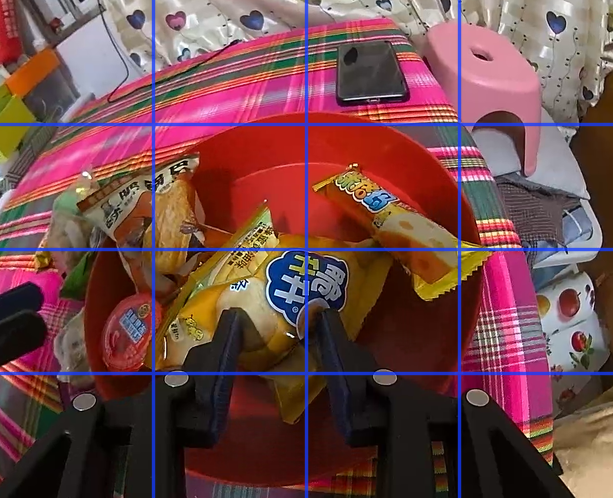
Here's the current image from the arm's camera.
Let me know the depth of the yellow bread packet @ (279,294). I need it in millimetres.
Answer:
118
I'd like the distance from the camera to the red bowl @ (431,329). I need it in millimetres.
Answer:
138
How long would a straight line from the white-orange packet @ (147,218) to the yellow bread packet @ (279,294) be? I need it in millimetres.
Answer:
95
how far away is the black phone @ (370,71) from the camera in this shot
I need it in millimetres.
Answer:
306
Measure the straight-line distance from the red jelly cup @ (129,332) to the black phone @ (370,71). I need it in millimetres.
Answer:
339
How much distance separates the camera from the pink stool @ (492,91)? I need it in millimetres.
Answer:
364
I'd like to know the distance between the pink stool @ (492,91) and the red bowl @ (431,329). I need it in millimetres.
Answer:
418
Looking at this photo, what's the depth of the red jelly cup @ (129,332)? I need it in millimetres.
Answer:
139
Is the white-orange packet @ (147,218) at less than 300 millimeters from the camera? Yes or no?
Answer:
yes
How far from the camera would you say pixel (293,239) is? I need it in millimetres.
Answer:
144
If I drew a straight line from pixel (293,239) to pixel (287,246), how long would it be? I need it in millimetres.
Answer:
8
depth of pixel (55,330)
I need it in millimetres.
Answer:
211
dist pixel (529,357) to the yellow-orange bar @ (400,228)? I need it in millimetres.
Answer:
109
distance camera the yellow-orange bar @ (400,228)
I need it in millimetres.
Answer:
133
